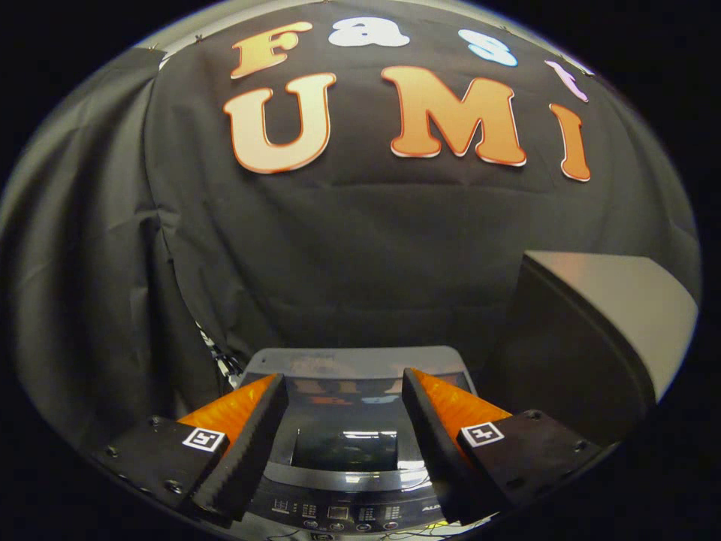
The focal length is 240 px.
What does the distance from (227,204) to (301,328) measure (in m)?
0.499

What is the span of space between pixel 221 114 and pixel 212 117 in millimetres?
38

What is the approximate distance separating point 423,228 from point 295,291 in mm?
412

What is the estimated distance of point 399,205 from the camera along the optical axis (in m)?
0.566

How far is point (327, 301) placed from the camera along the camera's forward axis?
691mm

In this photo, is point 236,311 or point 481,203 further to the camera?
point 236,311

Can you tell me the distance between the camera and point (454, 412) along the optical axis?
0.292 feet

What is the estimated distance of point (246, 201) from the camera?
1.967 feet

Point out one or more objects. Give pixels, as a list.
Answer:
- washing machine [345,421]

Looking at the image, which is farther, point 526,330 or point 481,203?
point 481,203

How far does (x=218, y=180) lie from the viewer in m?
0.571

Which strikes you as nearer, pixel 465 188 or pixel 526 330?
pixel 526 330

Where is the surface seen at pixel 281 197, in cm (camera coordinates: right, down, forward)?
(-20.5, -22.1, 58.4)

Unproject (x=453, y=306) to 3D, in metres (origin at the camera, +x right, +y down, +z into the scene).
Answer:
(0.268, 0.119, 0.655)

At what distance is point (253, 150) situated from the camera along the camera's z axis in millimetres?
526

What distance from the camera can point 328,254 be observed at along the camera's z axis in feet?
2.079

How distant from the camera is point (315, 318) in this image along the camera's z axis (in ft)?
2.358

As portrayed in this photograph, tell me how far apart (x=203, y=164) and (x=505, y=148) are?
855mm
